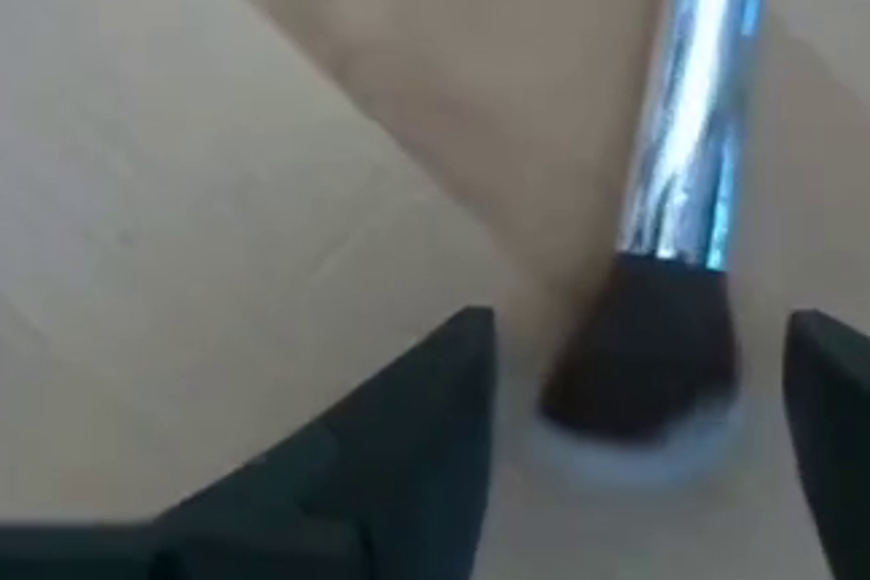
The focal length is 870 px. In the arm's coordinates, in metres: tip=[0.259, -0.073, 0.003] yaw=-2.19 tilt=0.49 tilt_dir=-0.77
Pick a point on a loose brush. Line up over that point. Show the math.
Loose brush: pixel (688, 138)
Spot straight below the gripper: (648, 367)
Gap right in the image: about 0.005 m
Gap up in the image: about 0.028 m
Image right, in the arm's axes = (cos(yaw), sin(yaw)) = (cos(-2.19), sin(-2.19)) = (-0.580, -0.814)
Image up, in the arm's axes = (-sin(yaw), cos(yaw)) = (0.814, -0.580)
Move = gap right * image right + gap up * image up = 0.005 * (-0.580, -0.814) + 0.028 * (0.814, -0.580) = (0.020, -0.020) m
Goal = tip + move = (0.259, -0.073) + (0.020, -0.020) = (0.279, -0.093) m
Length of the move = sqrt(0.020^2 + (-0.020)^2) = 0.028 m
Lined up already (within 0.02 m)? 0.028 >= 0.02, so no
